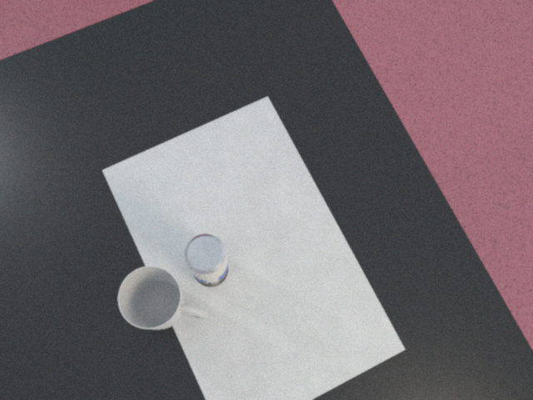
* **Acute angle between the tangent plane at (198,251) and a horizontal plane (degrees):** 0
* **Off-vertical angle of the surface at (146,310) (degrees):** 90
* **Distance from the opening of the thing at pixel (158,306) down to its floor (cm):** 9.8
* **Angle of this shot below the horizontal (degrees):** 74
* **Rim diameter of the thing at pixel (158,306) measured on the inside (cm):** 8.0
